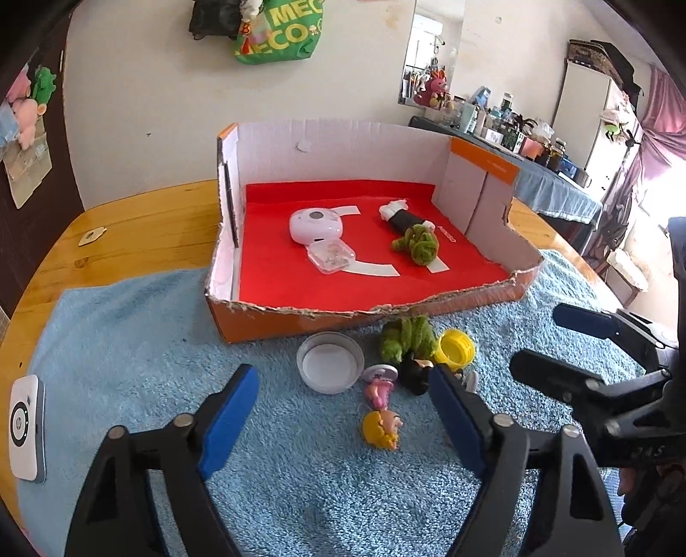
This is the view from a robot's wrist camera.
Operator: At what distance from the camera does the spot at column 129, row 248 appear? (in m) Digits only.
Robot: 0.236
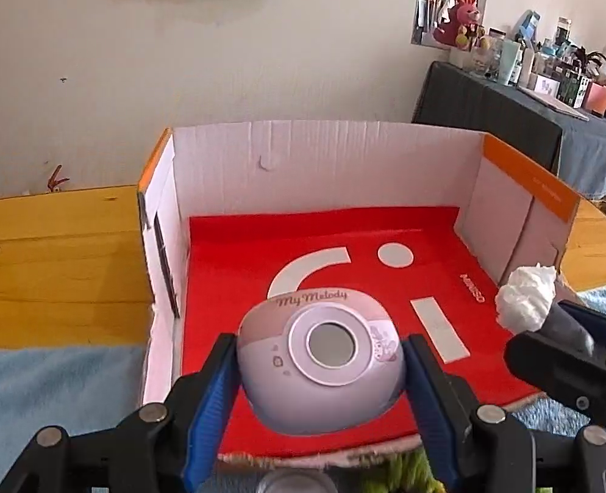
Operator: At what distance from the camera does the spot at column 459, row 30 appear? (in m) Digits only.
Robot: 1.095
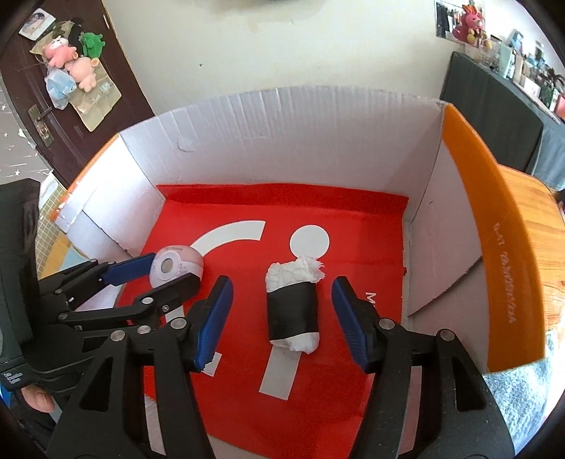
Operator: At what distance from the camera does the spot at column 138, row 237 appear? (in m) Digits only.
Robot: 0.207
